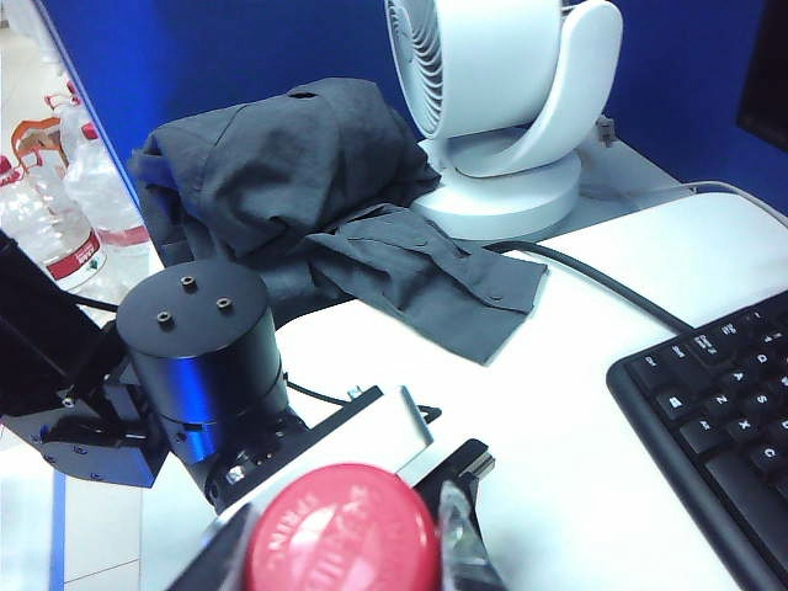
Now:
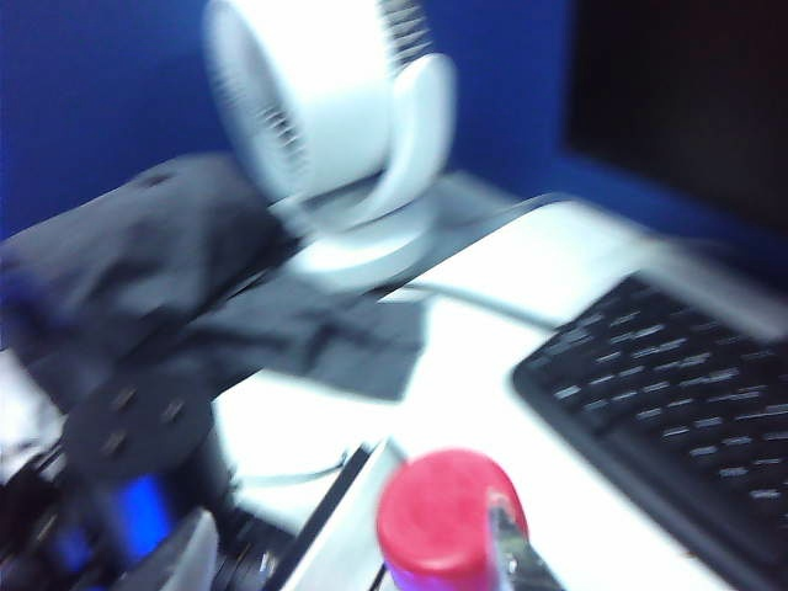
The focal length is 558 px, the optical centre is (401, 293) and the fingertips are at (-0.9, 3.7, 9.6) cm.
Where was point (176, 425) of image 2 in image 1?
[223, 318]
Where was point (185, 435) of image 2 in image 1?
[228, 329]
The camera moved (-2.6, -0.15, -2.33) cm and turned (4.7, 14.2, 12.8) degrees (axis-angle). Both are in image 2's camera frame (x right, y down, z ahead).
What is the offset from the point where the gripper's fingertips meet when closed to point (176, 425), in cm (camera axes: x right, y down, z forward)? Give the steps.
In image 1: (223, 318)
Lens distortion: small
With the camera's turn undone = (223, 318) rotated by (-4.7, -14.2, -12.8) degrees = (69, 431)
Disparity in x = 69 - 176 = -107 px
Pixels from centre = 69 - 401 = -332 px
Depth = (focal length * move right - pixels from centre * move ahead) / disparity = (558 * (-2.6) - (-332) * (-2.33)) / (-107) = (-1450.8 - 773.56) / (-107) = -2224.36 / (-107) = 20.8 cm
Right of the camera = (x - centre x) * depth / focal length = (176 - 401) * 20.8 / 558 = -8.4 cm
Down from the camera = (y - centre y) * depth / focal length = (425 - 293) * 20.8 / 558 = 4.9 cm
From the fingertips = (right, down, depth) - fingertips = (-8.4, 4.9, 20.8) - (-0.9, 3.7, 9.6) = (-7.5, 1.2, 11.2) cm
If I closed now, would that point be between the fingertips? no
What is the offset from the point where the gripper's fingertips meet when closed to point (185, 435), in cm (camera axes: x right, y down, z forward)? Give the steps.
In image 1: (228, 329)
Lens distortion: small
With the camera's turn undone = (228, 329) rotated by (-4.7, -14.2, -12.8) degrees = (78, 441)
Disparity in x = 78 - 185 = -107 px
Pixels from centre = 78 - 401 = -323 px
Depth = (focal length * move right - pixels from centre * move ahead) / disparity = (558 * (-2.6) - (-323) * (-2.33)) / (-107) = (-1450.8 - 752.59) / (-107) = -2203.39 / (-107) = 20.6 cm
Right of the camera = (x - centre x) * depth / focal length = (185 - 401) * 20.6 / 558 = -8.0 cm
Down from the camera = (y - centre y) * depth / focal length = (435 - 293) * 20.6 / 558 = 5.2 cm
From the fingertips = (right, down, depth) - fingertips = (-8.0, 5.2, 20.6) - (-0.9, 3.7, 9.6) = (-7.1, 1.5, 11.0) cm
If I closed now, would that point be between the fingertips? no
